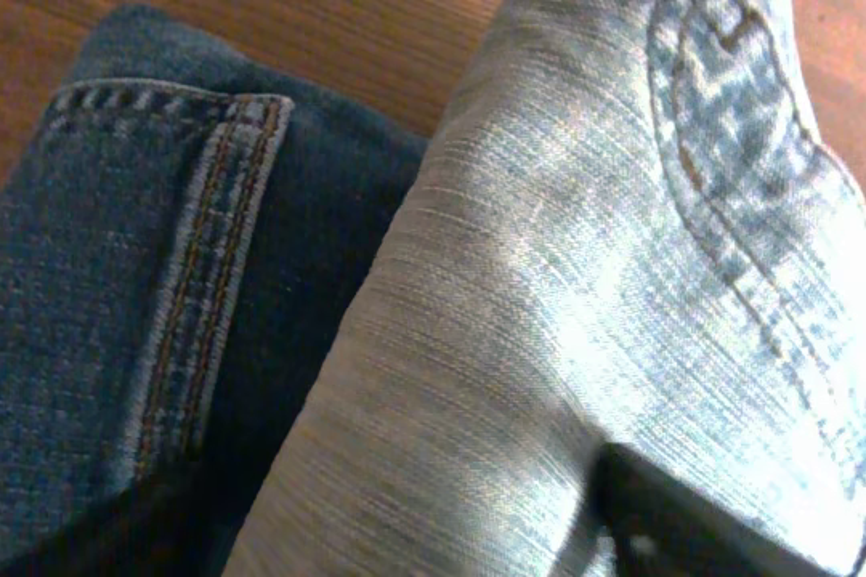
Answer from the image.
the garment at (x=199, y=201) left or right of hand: Left.
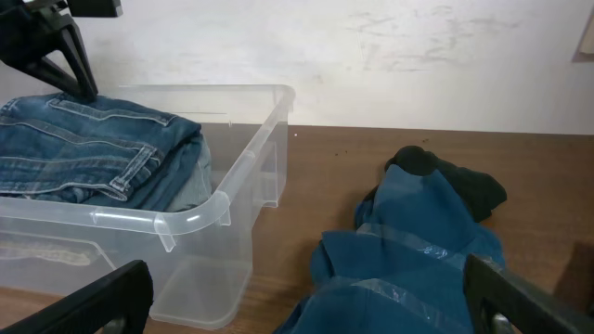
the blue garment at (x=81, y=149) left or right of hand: Left.
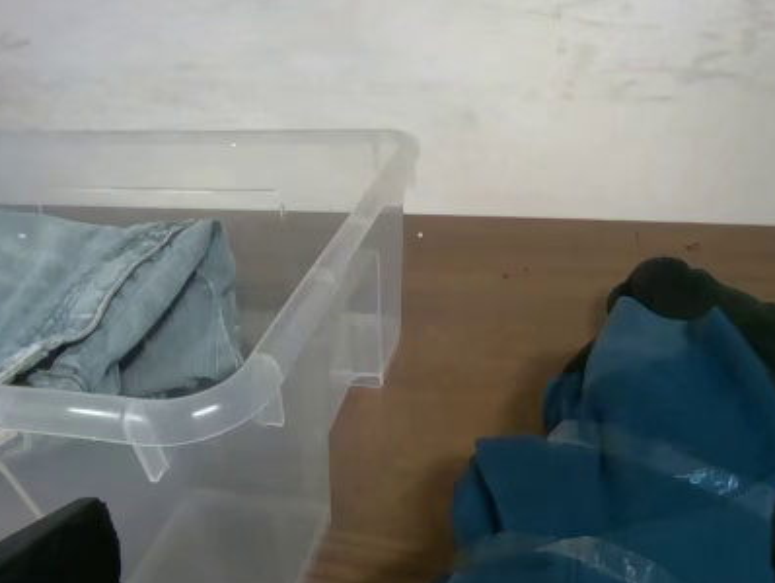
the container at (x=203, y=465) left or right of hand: Left.
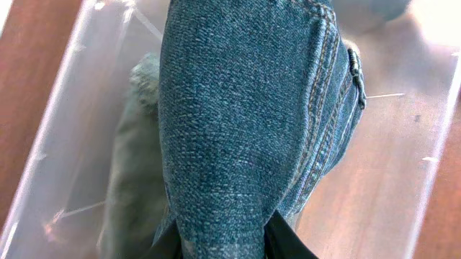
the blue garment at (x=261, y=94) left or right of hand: Right.
